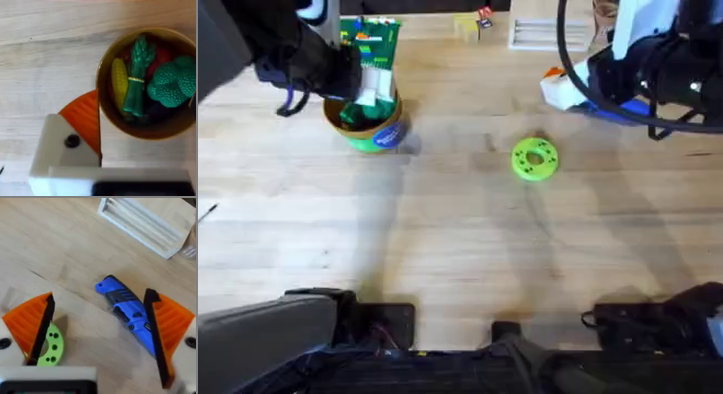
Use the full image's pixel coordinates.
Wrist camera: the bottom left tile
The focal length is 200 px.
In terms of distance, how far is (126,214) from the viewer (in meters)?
0.417

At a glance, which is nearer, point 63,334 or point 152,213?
point 63,334

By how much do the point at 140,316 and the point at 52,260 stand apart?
0.196 meters

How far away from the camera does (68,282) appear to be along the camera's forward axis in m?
0.378

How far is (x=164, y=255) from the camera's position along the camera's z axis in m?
0.434

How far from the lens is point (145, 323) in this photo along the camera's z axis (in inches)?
13.65

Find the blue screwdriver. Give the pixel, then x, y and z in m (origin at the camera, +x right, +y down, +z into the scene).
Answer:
(126,307), at (0.050, 0.020, 0.353)

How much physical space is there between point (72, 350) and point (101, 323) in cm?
7.2

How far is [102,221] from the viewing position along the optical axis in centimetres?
42.9

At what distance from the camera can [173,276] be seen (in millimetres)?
432

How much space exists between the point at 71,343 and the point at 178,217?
1.081 feet

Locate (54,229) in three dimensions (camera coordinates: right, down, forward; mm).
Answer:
(-88, -135, 400)

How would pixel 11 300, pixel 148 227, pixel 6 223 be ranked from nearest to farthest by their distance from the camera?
1. pixel 11 300
2. pixel 6 223
3. pixel 148 227

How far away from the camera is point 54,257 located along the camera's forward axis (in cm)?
38.4

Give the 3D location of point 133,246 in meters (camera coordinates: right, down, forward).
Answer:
(0.075, -0.106, 0.429)

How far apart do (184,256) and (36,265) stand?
1.039ft

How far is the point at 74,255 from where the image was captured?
0.395 metres

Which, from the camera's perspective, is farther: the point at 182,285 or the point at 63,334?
the point at 182,285
